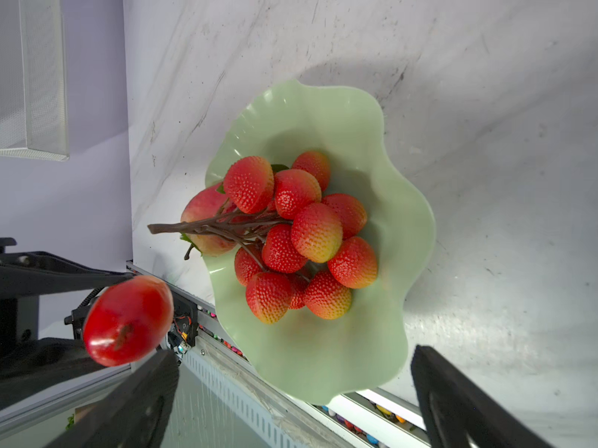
(1) For the red-yellow mango seen at [205, 205] and the pale green fruit bowl seen at [326, 357], how much farther from the camera is the first?
Solution: 3.3 cm
(2) Need depth of the strawberry seen at [249, 185] from the camera.
Solution: 17.3 cm
(3) In this image, which is closer: the spot at [219, 104] or the spot at [123, 64]?
Solution: the spot at [219, 104]
(4) Which is farther away in this picture, the spot at [213, 394] or the spot at [468, 365]?
Solution: the spot at [213, 394]
(5) Give me the range from the camera to the spot at [27, 263].
Solution: 16.5 cm
(6) Depth order question: does the spot at [392, 52] come after the spot at [83, 24] going away from the camera?
Solution: no
